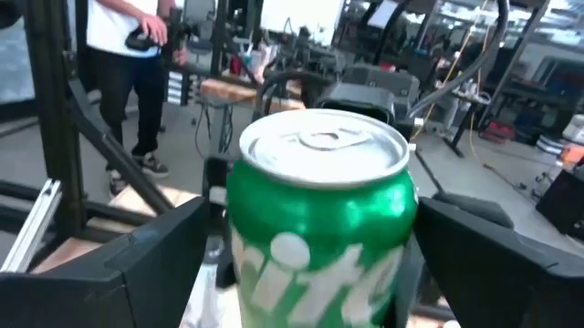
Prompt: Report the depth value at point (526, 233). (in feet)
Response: 8.1 feet.

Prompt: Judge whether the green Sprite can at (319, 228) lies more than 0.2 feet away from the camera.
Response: Yes.

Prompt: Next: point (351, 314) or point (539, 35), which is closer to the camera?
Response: Point (351, 314).

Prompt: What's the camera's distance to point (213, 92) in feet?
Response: 4.5 feet.

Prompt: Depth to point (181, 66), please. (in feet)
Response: 4.8 feet.

